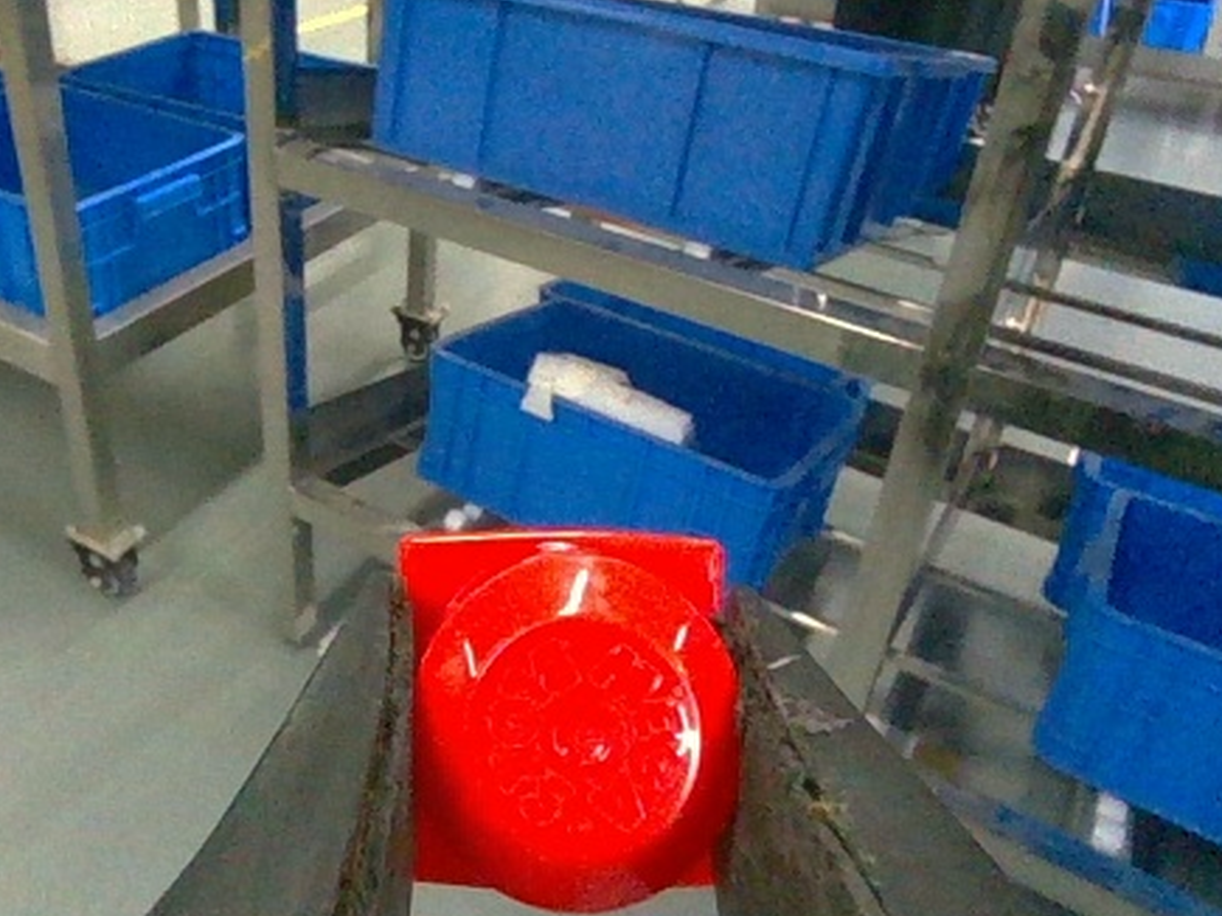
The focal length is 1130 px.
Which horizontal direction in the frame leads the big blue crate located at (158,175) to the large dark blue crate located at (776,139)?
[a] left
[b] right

[b]

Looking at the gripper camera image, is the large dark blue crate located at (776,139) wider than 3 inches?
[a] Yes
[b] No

[a]

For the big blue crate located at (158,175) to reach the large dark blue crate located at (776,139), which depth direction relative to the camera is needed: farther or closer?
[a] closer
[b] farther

[a]

